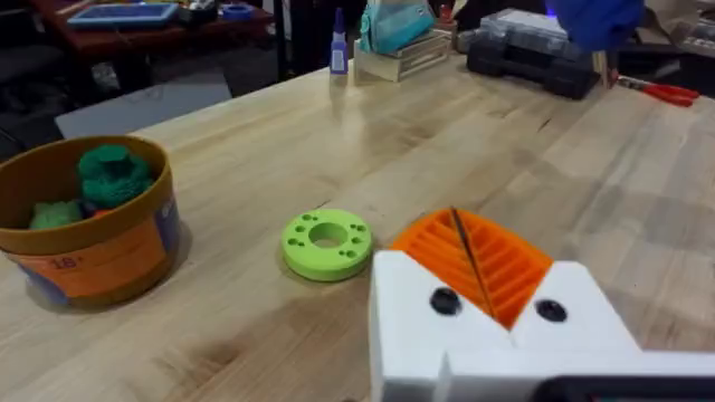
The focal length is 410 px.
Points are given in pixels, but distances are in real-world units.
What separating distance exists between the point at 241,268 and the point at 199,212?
106 mm

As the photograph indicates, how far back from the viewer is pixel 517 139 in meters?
0.613

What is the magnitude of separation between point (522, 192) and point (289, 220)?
0.937 ft

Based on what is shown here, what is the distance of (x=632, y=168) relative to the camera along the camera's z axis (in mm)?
558

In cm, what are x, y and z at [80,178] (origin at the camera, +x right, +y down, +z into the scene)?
(-24.0, -2.4, 35.7)

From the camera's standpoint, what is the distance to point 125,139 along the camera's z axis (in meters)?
0.378

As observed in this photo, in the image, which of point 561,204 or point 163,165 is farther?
point 561,204

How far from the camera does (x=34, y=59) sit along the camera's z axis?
2.049 m

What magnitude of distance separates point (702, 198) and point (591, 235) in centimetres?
19.1

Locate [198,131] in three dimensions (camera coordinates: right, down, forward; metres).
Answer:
(-0.231, -0.109, 0.602)

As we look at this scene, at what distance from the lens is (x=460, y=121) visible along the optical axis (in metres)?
0.655

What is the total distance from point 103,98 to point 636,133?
2.719m

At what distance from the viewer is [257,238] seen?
16.66 inches

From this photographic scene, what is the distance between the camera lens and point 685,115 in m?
0.701

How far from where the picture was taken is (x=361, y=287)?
37.5 cm

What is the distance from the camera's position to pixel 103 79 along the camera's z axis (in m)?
2.621

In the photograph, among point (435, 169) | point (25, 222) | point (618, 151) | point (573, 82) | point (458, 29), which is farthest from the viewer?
point (458, 29)

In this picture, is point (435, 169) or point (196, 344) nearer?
point (196, 344)

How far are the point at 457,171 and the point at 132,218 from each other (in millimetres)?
385

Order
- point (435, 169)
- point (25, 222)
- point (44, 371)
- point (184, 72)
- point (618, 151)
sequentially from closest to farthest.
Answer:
point (44, 371), point (25, 222), point (435, 169), point (618, 151), point (184, 72)

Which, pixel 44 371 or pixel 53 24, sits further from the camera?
pixel 53 24

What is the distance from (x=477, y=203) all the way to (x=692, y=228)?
0.786 ft

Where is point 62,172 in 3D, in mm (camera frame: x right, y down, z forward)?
(-271, -30, 377)
